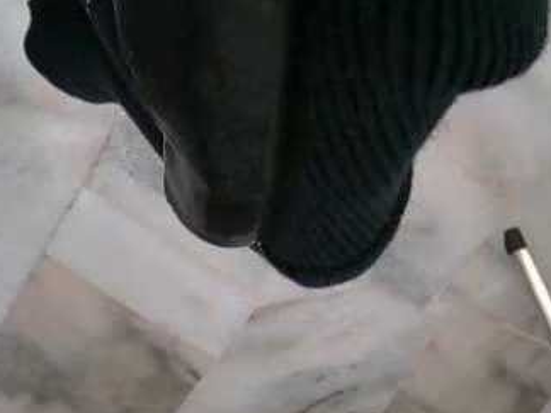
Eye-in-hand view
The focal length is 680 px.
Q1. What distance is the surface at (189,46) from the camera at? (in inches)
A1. 3.1 inches

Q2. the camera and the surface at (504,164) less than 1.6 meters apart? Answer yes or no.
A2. yes

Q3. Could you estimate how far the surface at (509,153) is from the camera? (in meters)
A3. 0.927 meters

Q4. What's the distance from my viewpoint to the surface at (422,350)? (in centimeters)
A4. 106.3 centimeters

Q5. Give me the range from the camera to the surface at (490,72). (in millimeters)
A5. 72 millimeters

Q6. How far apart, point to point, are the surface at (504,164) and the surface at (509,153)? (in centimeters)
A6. 1.5 centimeters

